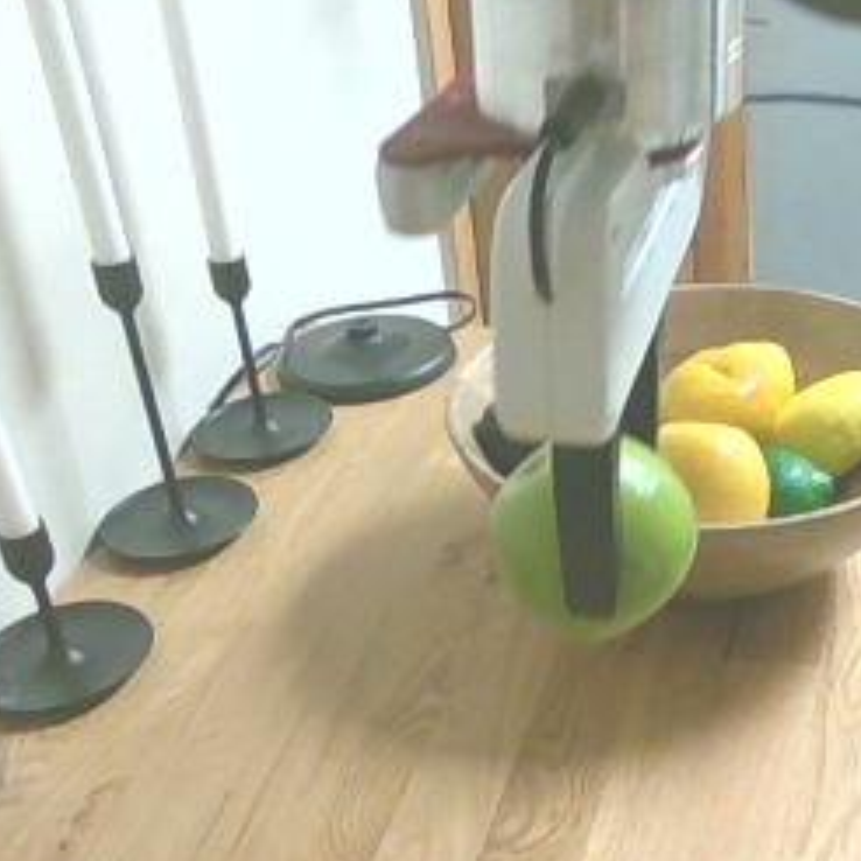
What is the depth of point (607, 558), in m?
0.50
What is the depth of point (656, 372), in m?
0.54
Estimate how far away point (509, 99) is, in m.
0.43
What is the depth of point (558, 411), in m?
0.41
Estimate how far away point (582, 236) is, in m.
0.39
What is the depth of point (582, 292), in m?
0.39
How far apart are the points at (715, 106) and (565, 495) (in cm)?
14.2
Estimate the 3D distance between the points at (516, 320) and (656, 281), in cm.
8.8
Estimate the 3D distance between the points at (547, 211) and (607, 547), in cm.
15.8
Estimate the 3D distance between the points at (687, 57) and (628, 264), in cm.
6.4
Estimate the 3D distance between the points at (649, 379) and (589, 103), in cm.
15.6
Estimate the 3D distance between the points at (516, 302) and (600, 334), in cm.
2.6
